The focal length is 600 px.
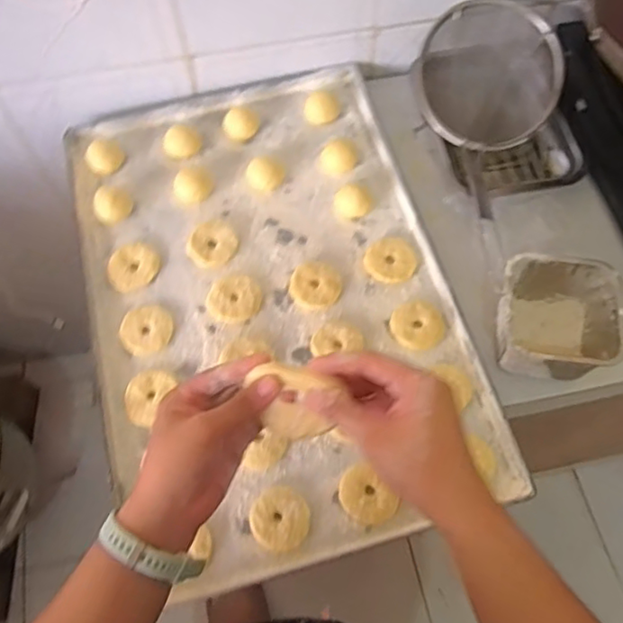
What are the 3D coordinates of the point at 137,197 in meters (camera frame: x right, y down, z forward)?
(-0.221, -0.145, 0.762)

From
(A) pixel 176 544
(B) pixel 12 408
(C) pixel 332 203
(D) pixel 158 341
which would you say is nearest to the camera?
(A) pixel 176 544

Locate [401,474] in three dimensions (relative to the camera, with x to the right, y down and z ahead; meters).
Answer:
(0.053, 0.096, 0.354)

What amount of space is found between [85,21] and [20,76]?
12.5cm

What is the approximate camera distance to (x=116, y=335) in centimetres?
68.9

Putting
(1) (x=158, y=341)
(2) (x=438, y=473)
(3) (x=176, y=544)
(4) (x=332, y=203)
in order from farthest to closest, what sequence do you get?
(4) (x=332, y=203), (1) (x=158, y=341), (3) (x=176, y=544), (2) (x=438, y=473)

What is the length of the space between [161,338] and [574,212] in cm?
51.6

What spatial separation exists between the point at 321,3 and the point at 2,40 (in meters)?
0.377

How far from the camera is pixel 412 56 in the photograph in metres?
0.843

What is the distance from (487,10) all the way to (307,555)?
70.9cm

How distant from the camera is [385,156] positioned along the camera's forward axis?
78.6 cm

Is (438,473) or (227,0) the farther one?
(227,0)

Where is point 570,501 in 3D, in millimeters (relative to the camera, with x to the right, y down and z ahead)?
(553, 407, 1282)

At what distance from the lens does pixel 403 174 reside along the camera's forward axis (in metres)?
0.767

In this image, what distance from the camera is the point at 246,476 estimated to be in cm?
62.0

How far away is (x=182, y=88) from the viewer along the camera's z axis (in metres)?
0.815

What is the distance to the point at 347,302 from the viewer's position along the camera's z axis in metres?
0.704

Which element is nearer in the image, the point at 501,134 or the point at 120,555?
the point at 120,555

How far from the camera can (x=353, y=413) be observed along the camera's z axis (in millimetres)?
387

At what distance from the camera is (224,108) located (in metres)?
0.817

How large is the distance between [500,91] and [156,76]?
458mm

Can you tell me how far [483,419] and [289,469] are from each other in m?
0.215

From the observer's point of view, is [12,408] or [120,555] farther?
[12,408]
